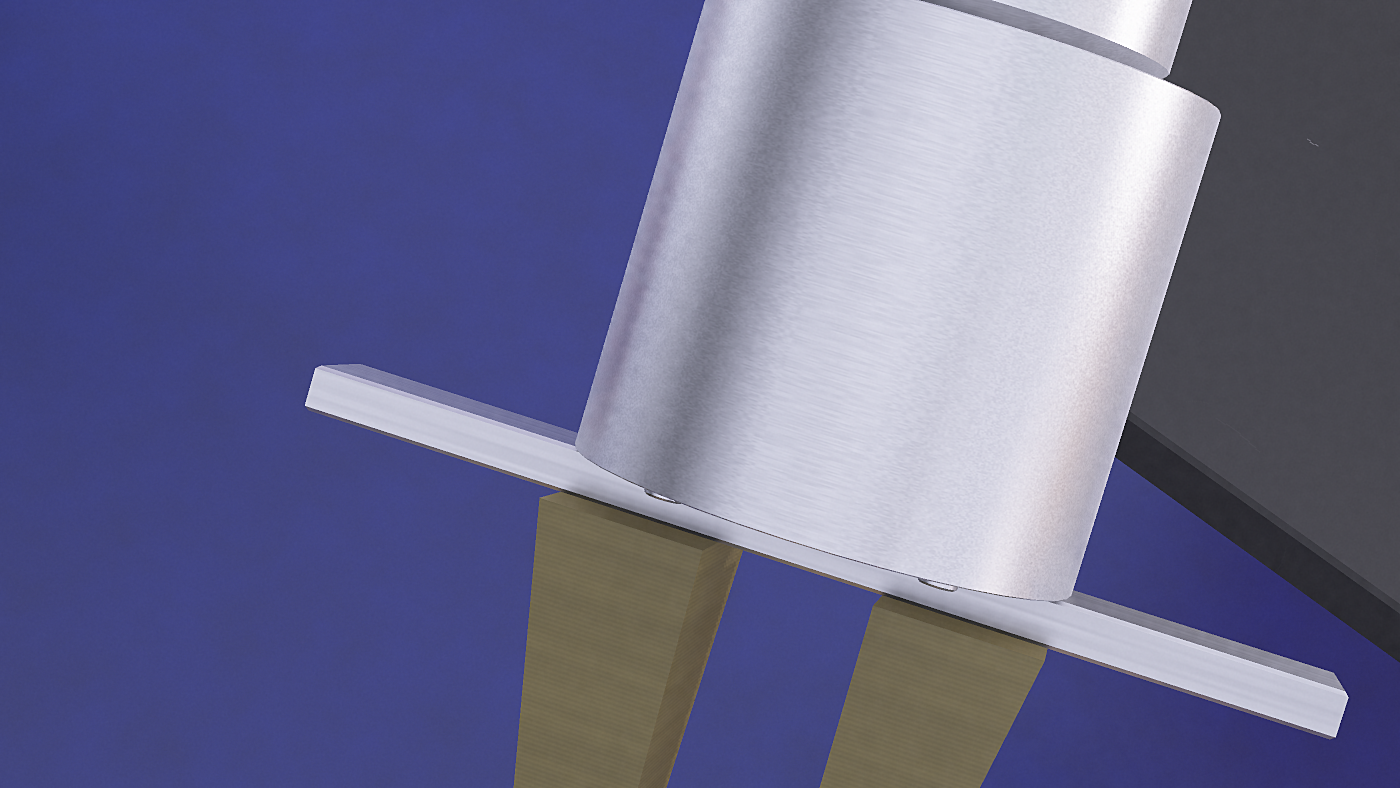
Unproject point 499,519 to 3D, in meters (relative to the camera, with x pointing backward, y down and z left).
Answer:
(-1.788, 0.097, 0.155)

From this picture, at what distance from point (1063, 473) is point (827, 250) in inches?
1.54

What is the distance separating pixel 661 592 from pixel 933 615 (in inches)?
1.29

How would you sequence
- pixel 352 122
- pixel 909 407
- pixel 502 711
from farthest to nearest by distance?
pixel 352 122, pixel 502 711, pixel 909 407

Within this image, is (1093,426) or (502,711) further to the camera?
(502,711)

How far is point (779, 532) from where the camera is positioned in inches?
10.24

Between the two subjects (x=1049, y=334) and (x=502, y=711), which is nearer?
(x=1049, y=334)

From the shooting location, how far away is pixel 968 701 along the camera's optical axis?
0.893ft

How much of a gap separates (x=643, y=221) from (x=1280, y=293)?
61.8cm

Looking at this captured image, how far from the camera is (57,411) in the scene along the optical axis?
1810 mm

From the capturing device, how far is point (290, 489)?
70.43 inches

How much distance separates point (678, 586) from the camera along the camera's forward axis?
27.8cm

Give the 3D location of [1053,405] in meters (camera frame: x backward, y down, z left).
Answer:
(-0.265, 0.001, -0.040)

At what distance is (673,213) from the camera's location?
273 millimetres

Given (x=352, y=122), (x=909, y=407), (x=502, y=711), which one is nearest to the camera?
(x=909, y=407)

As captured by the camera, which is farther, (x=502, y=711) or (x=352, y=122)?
(x=352, y=122)

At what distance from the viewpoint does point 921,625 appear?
0.891 ft

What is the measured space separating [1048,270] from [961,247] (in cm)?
1.1

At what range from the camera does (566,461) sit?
0.29 metres

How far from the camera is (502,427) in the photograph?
291mm

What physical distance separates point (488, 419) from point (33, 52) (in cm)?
180.6

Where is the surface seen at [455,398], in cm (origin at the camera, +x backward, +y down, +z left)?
(-30.3, 0.1, 3.2)

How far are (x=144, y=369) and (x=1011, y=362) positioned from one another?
5.395 feet
